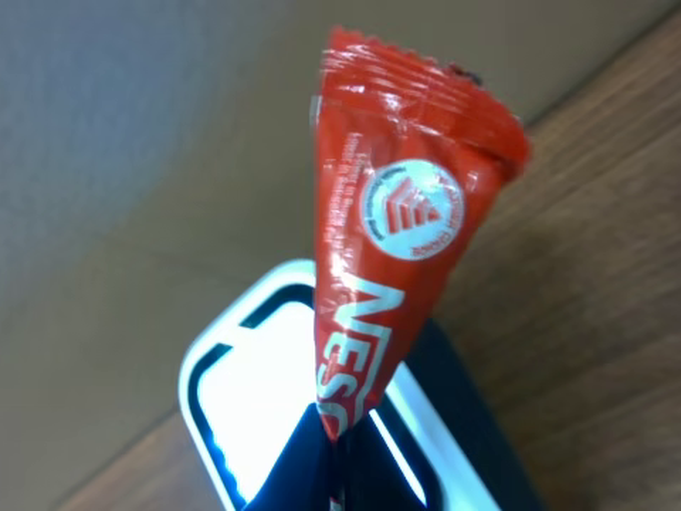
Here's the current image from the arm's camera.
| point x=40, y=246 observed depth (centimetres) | 17.6 |
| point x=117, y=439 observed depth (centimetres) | 33.0 |
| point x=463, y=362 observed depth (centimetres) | 20.0 |
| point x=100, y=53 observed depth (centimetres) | 13.0 |
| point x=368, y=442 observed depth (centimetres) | 7.3 |
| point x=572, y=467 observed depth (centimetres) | 16.4 |
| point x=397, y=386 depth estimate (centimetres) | 13.6 |
